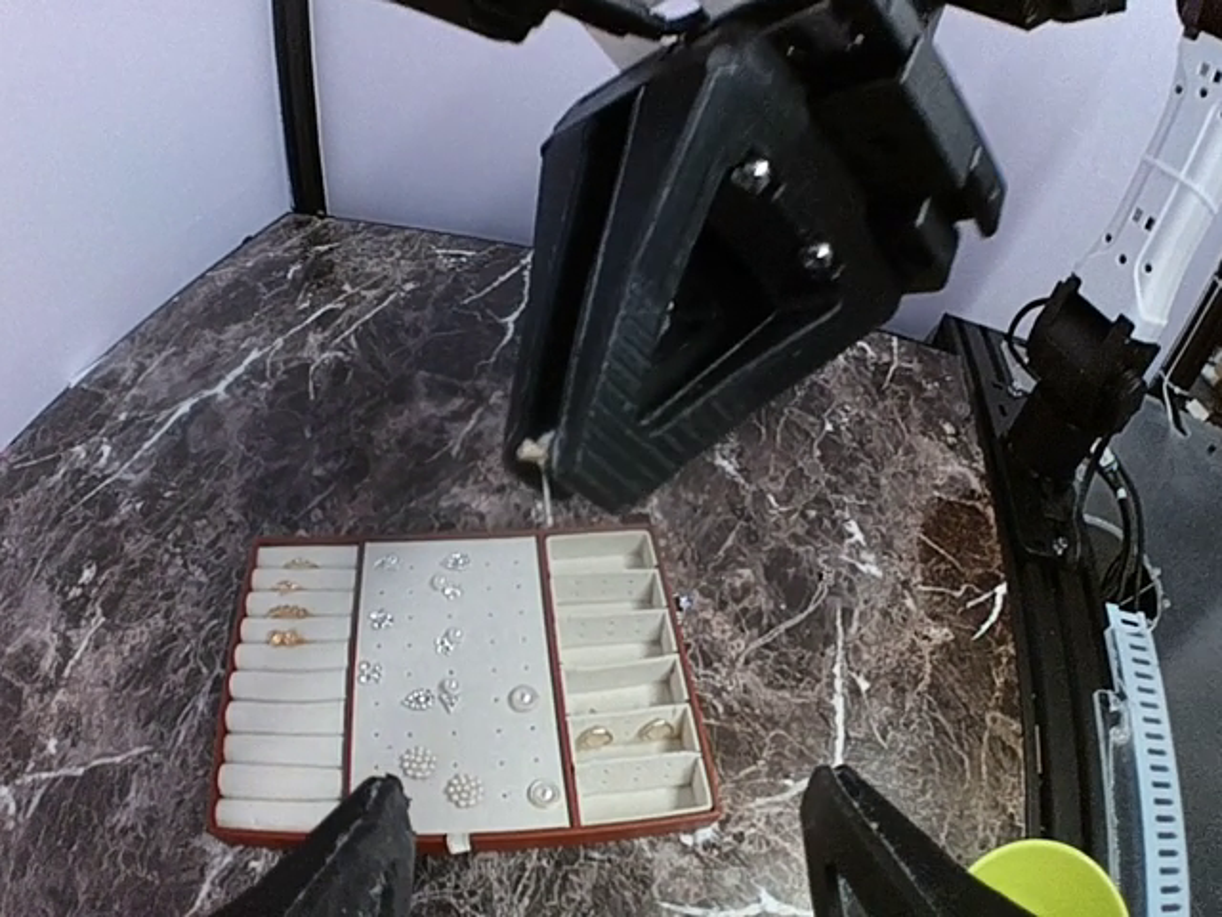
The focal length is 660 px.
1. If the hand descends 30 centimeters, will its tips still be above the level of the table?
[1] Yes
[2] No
2
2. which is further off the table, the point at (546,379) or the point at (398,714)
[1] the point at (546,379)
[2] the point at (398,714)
1
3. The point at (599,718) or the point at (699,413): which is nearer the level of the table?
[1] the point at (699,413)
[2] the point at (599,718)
2
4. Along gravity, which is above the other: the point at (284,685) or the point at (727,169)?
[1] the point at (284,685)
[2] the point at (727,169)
2
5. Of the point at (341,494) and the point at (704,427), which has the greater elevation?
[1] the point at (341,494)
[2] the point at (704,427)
2
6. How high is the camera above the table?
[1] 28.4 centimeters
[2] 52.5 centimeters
1
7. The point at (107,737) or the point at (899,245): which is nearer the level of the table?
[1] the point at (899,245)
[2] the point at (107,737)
2
